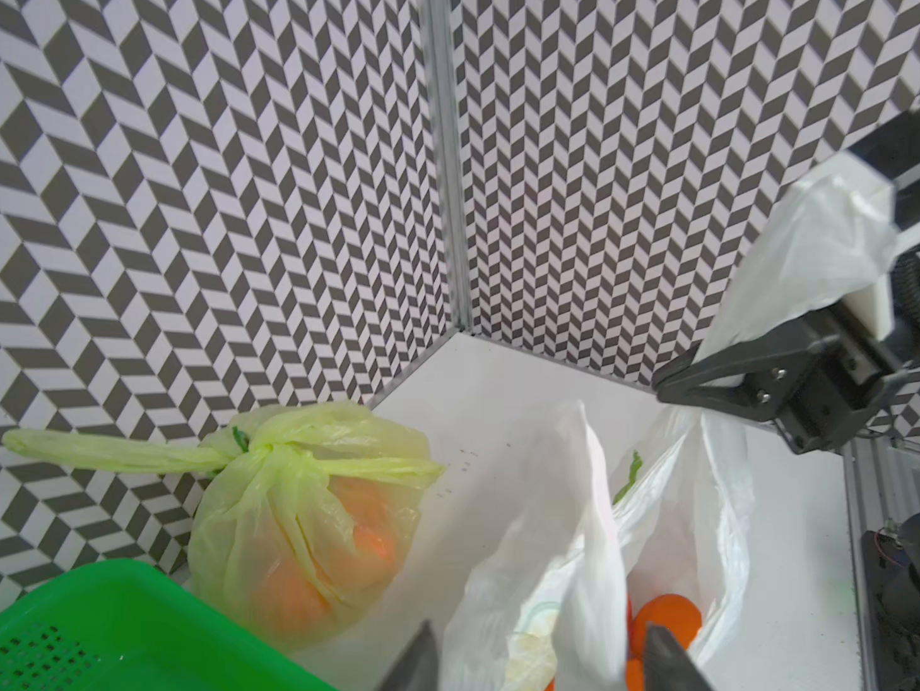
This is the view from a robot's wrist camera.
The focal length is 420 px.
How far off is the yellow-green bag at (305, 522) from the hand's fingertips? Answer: 0.346 m
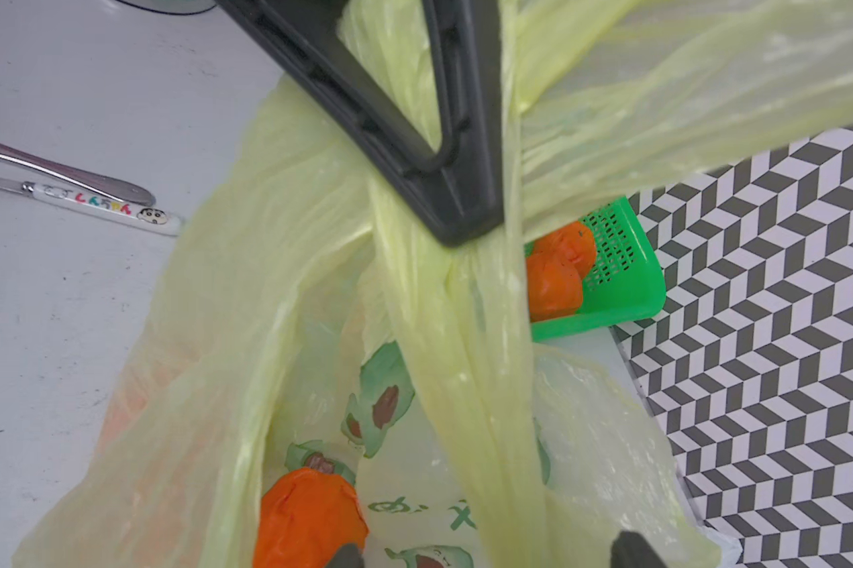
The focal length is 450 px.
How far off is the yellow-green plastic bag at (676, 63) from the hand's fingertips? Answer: 0.096 m
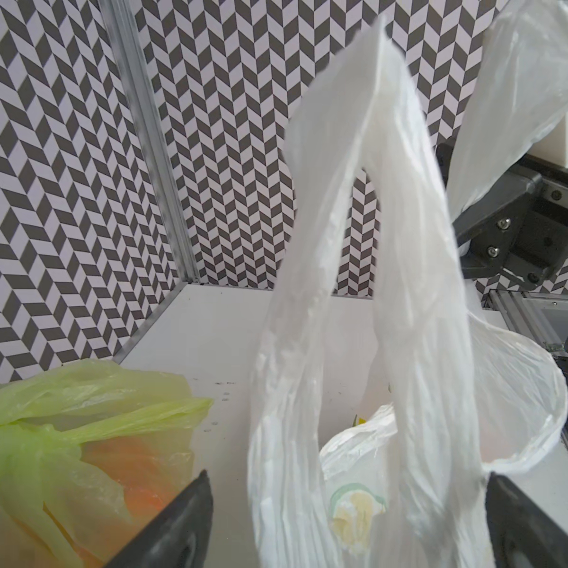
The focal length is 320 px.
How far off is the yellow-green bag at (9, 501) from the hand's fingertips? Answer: 0.270 m
